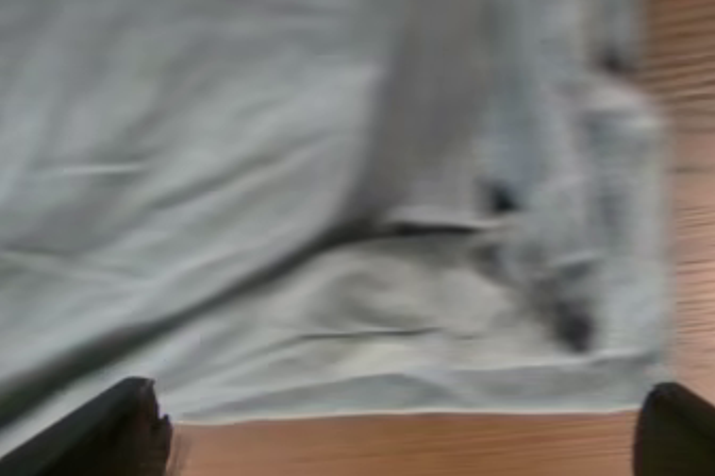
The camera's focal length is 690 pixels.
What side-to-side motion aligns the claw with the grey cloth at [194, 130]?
0.052 meters to the left
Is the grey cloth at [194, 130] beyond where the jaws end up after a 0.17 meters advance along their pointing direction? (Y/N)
N
